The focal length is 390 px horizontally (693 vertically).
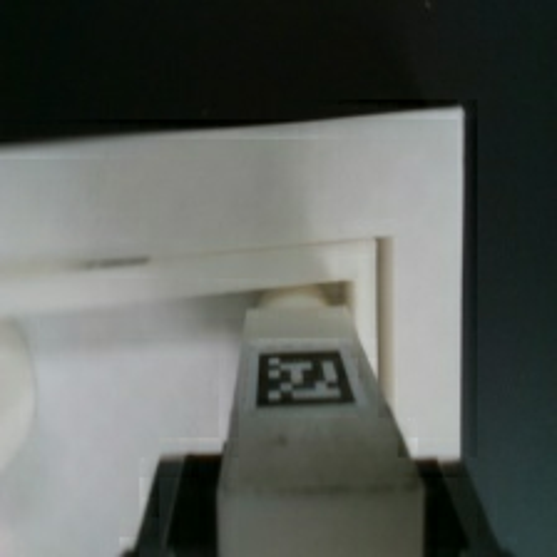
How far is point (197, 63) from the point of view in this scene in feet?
0.453

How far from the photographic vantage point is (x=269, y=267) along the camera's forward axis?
117 mm

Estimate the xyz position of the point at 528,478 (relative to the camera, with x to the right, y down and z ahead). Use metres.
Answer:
(0.094, 0.044, 0.150)

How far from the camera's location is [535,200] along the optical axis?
0.140m

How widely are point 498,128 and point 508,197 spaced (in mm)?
14

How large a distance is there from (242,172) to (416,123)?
5.0 cm

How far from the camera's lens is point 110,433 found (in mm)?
152

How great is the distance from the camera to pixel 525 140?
13.8 cm

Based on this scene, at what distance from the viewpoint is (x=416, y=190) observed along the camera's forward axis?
0.113 meters

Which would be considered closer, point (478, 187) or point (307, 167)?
point (307, 167)

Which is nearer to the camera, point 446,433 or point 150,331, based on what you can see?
point 446,433

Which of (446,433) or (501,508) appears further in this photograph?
(501,508)

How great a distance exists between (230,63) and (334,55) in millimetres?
36

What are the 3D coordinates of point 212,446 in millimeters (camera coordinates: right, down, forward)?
(-27, 37, 151)

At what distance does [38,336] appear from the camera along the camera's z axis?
148 mm

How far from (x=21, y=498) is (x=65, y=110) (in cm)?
8.8

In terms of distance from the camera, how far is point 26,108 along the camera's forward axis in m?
0.141
